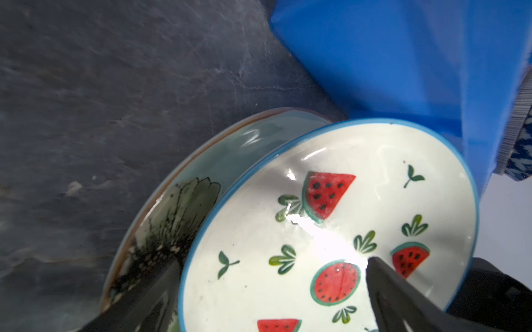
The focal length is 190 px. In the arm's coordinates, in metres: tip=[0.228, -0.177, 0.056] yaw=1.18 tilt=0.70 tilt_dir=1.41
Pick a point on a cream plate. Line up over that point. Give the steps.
Cream plate: at (366, 189)
Where the gripper would land: (253, 255)
Gap right in the image: about 0.064 m
Gap up in the image: about 0.029 m
Image right, in the arm's axes = (cos(yaw), sin(yaw)) = (cos(1.18), sin(1.18)) = (0.381, 0.925)
Image up, in the arm's axes = (-sin(yaw), cos(yaw)) = (-0.925, 0.381)
Move = gap right * image right + gap up * image up = 0.064 * (0.381, 0.925) + 0.029 * (-0.925, 0.381) = (-0.002, 0.070) m
New position = tip + move = (0.228, -0.177) + (-0.002, 0.070) = (0.226, -0.107) m
Length of the move = sqrt((-0.002)^2 + 0.070^2) = 0.070 m
Lined up to begin with (within 0.02 m)? 0.070 >= 0.02, so no
